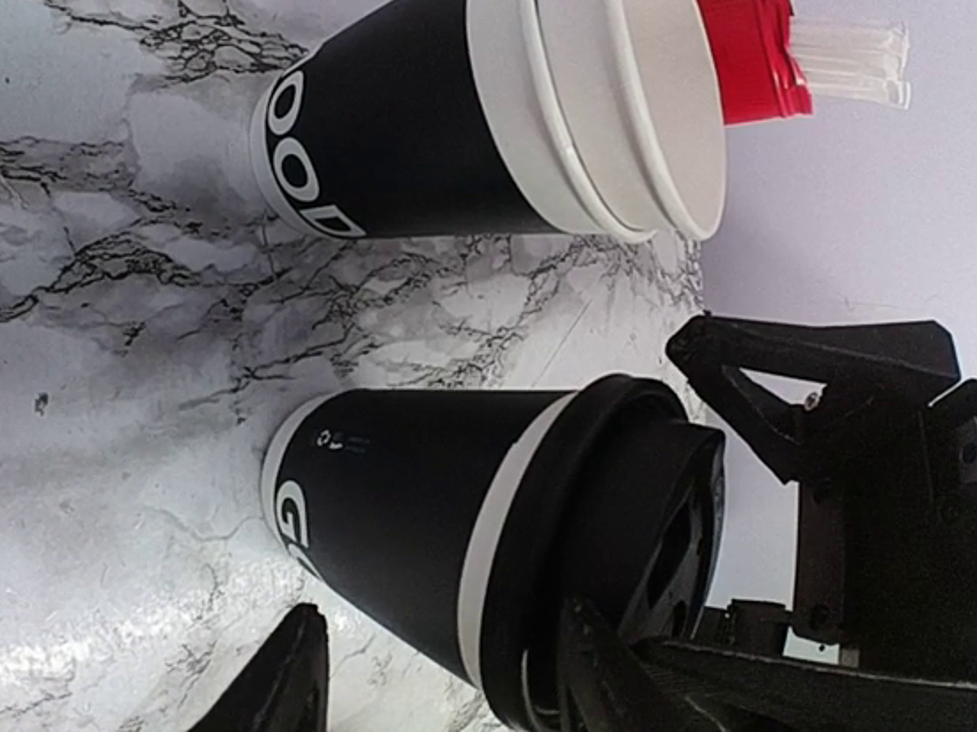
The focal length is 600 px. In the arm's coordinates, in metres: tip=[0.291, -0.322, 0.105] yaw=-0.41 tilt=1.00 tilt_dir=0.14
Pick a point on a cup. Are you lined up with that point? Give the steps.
Cup: pixel (454, 511)
Where the gripper would land if lowered straight down: (167, 515)
Gap right in the image: about 0.019 m
Gap up in the image: about 0.016 m
Image right, in the arm's axes = (cos(yaw), sin(yaw)) = (cos(-0.41), sin(-0.41)) = (0.917, -0.399)
Image up, in the arm's axes = (-sin(yaw), cos(yaw)) = (0.399, 0.917)
Move = gap right * image right + gap up * image up = 0.019 * (0.917, -0.399) + 0.016 * (0.399, 0.917) = (0.024, 0.007) m
New position = tip + move = (0.291, -0.322) + (0.024, 0.007) = (0.315, -0.315) m
Length of the move = sqrt(0.024^2 + 0.007^2) = 0.025 m
Lined up (within 0.02 m)? 0.025 >= 0.02, so no
